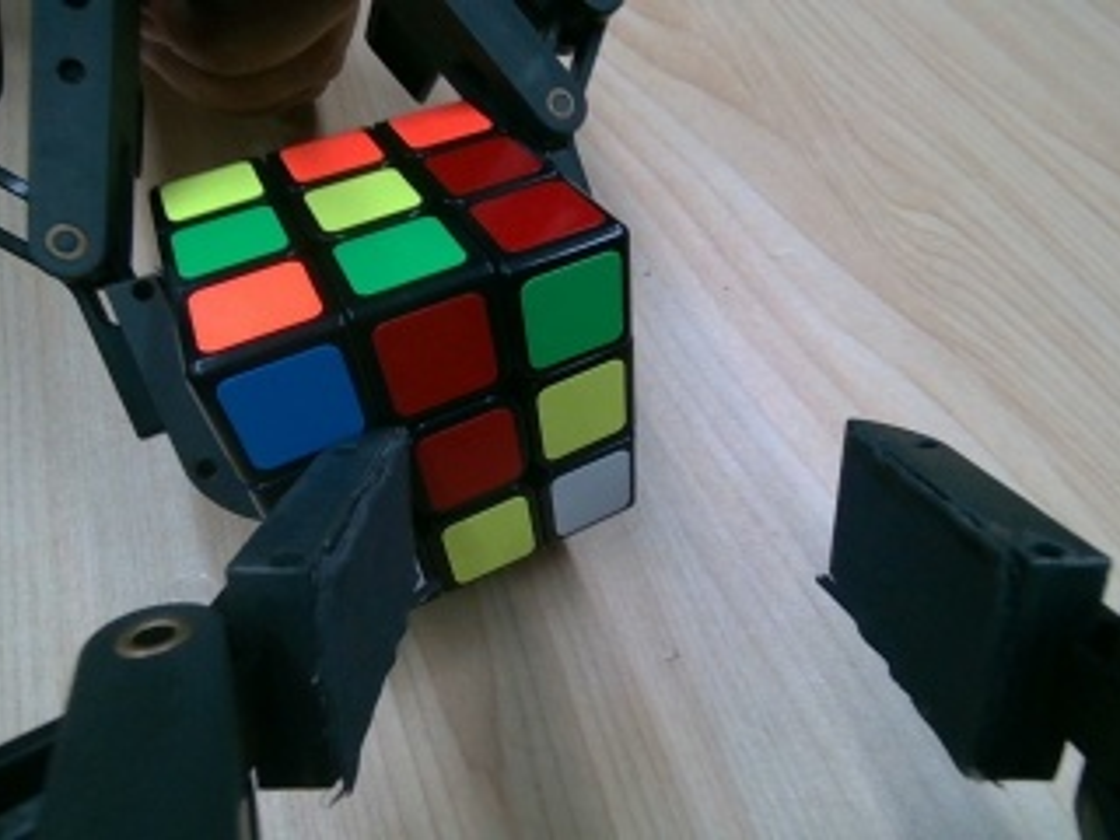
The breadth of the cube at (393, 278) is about 2in.
